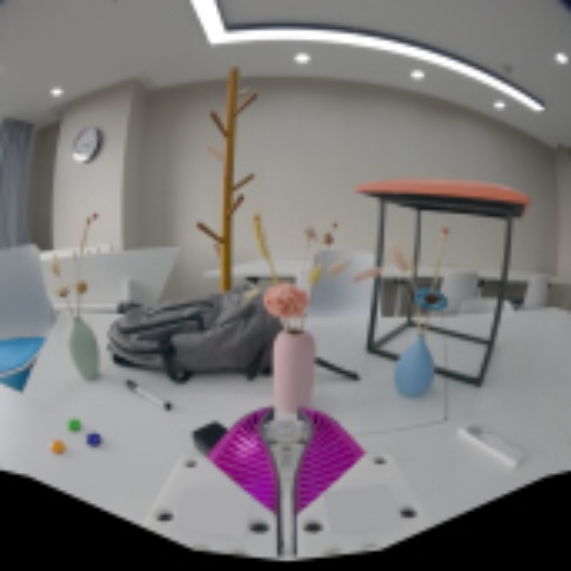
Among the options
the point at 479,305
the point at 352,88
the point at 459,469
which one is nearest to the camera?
the point at 459,469

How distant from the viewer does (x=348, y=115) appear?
2496 mm

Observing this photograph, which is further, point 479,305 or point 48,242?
point 48,242

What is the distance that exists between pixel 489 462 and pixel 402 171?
9.268 ft

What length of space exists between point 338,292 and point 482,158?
265.5cm

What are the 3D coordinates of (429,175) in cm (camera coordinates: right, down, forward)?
(147.8, -115.3, 260.9)

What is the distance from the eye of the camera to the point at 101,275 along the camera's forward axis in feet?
4.847

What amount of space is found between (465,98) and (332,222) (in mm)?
2177

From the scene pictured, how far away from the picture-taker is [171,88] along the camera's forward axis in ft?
7.790

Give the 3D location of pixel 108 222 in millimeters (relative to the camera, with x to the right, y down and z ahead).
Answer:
(-1622, -596, 2282)

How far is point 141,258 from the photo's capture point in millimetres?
1506

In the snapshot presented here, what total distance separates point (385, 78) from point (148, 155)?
252.6cm

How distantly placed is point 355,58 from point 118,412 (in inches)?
113.56

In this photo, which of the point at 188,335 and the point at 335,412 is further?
the point at 188,335

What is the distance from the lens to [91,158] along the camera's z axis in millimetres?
2130

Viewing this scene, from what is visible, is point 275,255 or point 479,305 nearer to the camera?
point 479,305

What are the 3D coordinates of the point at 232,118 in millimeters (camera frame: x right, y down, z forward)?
(-230, -723, 1100)

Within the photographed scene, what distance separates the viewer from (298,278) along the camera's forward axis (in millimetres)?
1964

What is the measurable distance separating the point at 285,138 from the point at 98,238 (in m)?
2.007

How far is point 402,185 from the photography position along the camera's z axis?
0.607m

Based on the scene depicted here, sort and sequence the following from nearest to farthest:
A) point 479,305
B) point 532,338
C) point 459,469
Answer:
1. point 459,469
2. point 532,338
3. point 479,305

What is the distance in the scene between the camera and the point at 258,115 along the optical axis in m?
2.493

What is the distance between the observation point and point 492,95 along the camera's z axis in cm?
186.3
